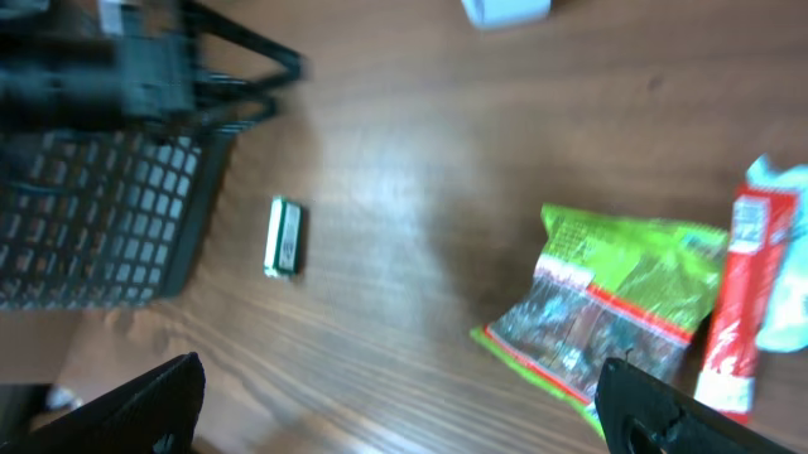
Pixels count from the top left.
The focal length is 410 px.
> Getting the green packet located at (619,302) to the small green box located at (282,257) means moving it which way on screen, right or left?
left
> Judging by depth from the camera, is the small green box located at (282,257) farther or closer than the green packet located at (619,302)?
farther
